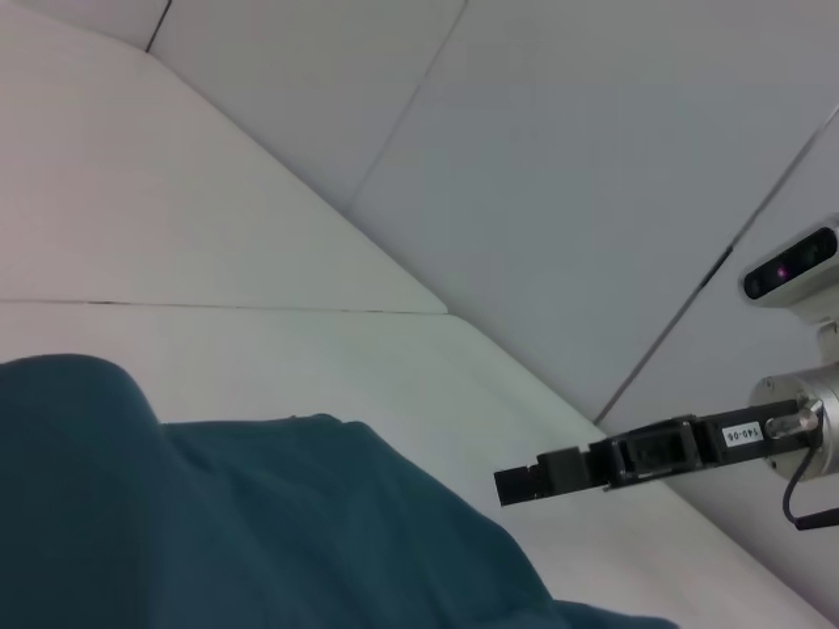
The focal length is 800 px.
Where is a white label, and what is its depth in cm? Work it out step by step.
Pixel: (747, 433)
Edges: (723, 438), (761, 430)
Apparent span = sqrt((761 - 723)^2 + (438 - 430)^2) = 39 px
True span: about 2.1 cm
Distance = focal length * true span / apparent span = 800 * 2.1 / 39 = 43.1 cm
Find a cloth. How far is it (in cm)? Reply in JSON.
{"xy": [202, 560], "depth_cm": 29.5}
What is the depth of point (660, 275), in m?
0.780
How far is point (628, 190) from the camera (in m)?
0.791
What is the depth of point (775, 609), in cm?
64.7
